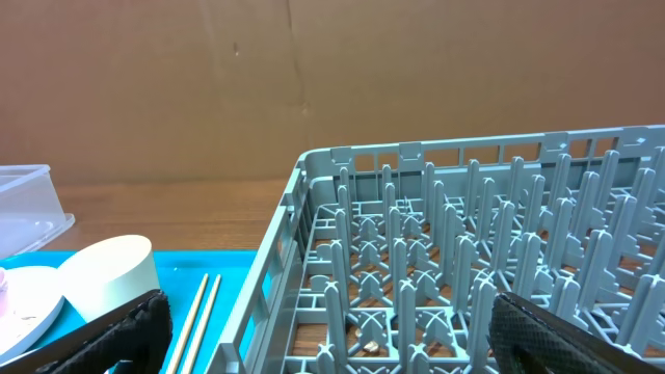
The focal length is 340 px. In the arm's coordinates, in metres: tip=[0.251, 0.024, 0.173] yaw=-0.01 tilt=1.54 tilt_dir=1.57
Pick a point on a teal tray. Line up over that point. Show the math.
Teal tray: pixel (183, 265)
Going straight down, the gripper lands: below the image
Gap right in the image ≈ -0.208 m
Gap up in the image ≈ 0.269 m
Image right, in the arm's axes = (cos(yaw), sin(yaw)) = (cos(-0.01), sin(-0.01)) = (1.000, -0.010)
Image up, in the arm's axes = (-sin(yaw), cos(yaw)) = (0.010, 1.000)
Move = gap right × image right + gap up × image up = -0.208 × (1.000, -0.010) + 0.269 × (0.010, 1.000) = (-0.205, 0.271) m
Target = tip + move = (0.251, 0.024) + (-0.205, 0.271) = (0.046, 0.295) m
Distance to move = √((-0.205)² + 0.271²) = 0.340 m
Lined up already (within 0.02 m)? 0.340 ≥ 0.02, so no
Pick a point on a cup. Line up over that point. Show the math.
Cup: pixel (107, 274)
Going straight down, the gripper lands: below the image
Gap right in the image ≈ -0.203 m
Gap up in the image ≈ 0.153 m
Image right, in the arm's axes = (cos(yaw), sin(yaw)) = (cos(-0.01), sin(-0.01)) = (1.000, -0.010)
Image up, in the arm's axes = (-sin(yaw), cos(yaw)) = (0.010, 1.000)
Move = gap right × image right + gap up × image up = -0.203 × (1.000, -0.010) + 0.153 × (0.010, 1.000) = (-0.201, 0.155) m
Target = tip + move = (0.251, 0.024) + (-0.201, 0.155) = (0.050, 0.179) m
Distance to move = √((-0.201)² + 0.155²) = 0.254 m
Lined up already (within 0.02 m)? 0.254 ≥ 0.02, so no
